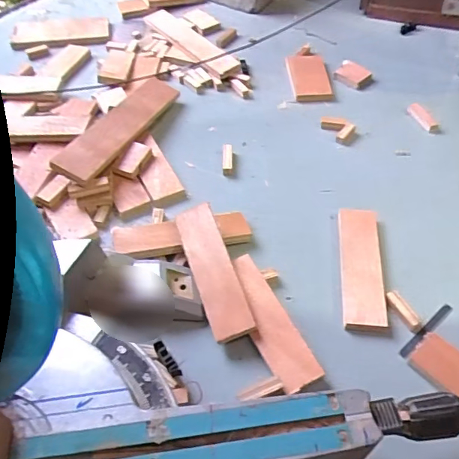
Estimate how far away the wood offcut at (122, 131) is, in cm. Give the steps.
Opposite edges: (64, 175), (168, 84)
Physical size ≈ 22.5 cm
Apparent size = sqrt((168 - 64)^2 + (175 - 84)^2) = 138 px
Focal length ≈ 480 px
Depth = focal length * physical size / apparent size = 480 * 22.5 / 138 = 78.3 cm
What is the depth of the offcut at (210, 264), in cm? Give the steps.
Opposite edges: (189, 209), (237, 337)
Physical size ≈ 17.2 cm
Apparent size = sqrt((237 - 189)^2 + (337 - 209)^2) = 137 px
Depth = focal length * physical size / apparent size = 480 * 17.2 / 137 = 60.3 cm
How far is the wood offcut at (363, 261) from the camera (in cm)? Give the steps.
Opposite edges: (359, 209), (366, 329)
Physical size ≈ 15.9 cm
Apparent size = sqrt((366 - 359)^2 + (329 - 209)^2) = 120 px
Depth = focal length * physical size / apparent size = 480 * 15.9 / 120 = 63.6 cm
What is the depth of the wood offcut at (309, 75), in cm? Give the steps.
Opposite edges: (286, 58), (332, 99)
Physical size ≈ 12.1 cm
Apparent size = sqrt((332 - 286)^2 + (99 - 58)^2) = 62 px
Depth = focal length * physical size / apparent size = 480 * 12.1 / 62 = 93.7 cm
